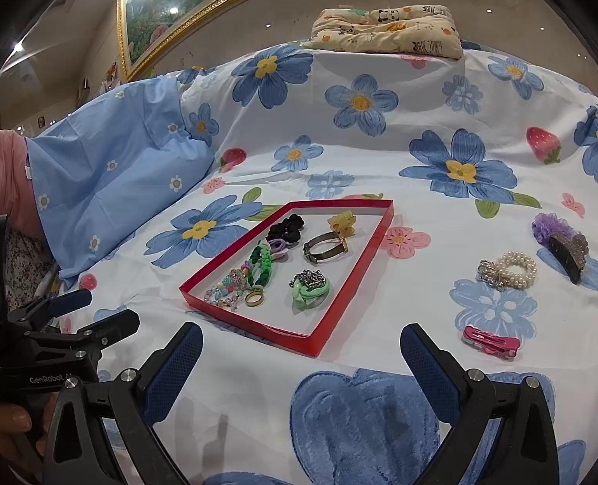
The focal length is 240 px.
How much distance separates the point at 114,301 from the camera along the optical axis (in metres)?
0.31

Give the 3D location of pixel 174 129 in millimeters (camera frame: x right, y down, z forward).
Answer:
(-490, -456, 778)

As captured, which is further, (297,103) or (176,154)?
(176,154)

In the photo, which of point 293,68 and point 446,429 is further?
point 293,68

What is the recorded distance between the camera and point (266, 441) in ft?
0.38

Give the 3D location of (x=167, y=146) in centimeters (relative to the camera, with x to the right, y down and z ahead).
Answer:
(-47.8, -35.9, 73.1)

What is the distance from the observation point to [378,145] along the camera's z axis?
53.8 cm

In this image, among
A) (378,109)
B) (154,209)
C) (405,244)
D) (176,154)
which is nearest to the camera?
(405,244)

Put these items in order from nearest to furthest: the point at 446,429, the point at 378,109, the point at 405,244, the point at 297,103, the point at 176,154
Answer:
1. the point at 446,429
2. the point at 405,244
3. the point at 378,109
4. the point at 297,103
5. the point at 176,154

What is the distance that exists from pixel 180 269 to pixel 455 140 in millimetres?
655

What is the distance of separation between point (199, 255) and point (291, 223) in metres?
0.17

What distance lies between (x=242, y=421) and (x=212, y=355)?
0.07 metres

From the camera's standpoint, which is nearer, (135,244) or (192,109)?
(135,244)

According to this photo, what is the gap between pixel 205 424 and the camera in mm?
127

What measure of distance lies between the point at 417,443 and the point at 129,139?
3.446ft

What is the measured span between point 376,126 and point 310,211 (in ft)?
0.95

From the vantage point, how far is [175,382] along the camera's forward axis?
7.4 centimetres

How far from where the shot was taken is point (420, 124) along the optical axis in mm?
476

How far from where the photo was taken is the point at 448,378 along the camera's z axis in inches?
2.40

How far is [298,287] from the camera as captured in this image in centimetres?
25.1

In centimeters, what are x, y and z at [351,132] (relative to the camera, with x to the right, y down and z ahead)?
(13.3, -28.0, 55.4)

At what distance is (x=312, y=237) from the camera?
381mm

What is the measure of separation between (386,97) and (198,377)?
0.65 meters
